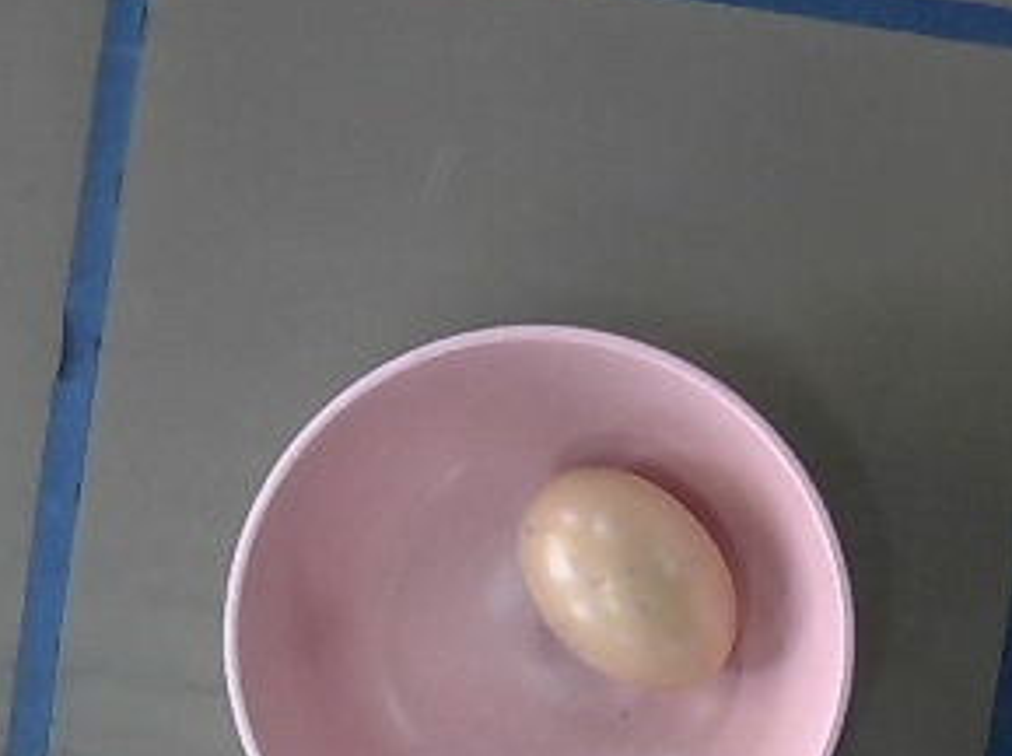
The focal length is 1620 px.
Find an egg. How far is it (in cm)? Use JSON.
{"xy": [628, 586], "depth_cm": 37.7}
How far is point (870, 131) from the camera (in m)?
0.396
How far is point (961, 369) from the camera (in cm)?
39.9
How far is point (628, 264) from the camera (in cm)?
39.9
